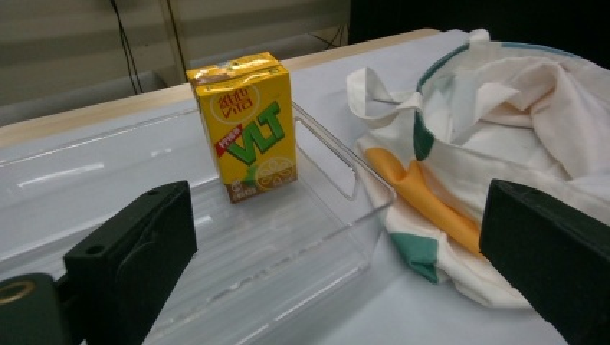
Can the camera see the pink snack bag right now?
No.

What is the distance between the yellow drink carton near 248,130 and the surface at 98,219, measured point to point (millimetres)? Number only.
152

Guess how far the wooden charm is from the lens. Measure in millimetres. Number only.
Not found.

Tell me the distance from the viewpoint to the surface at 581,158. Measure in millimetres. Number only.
273

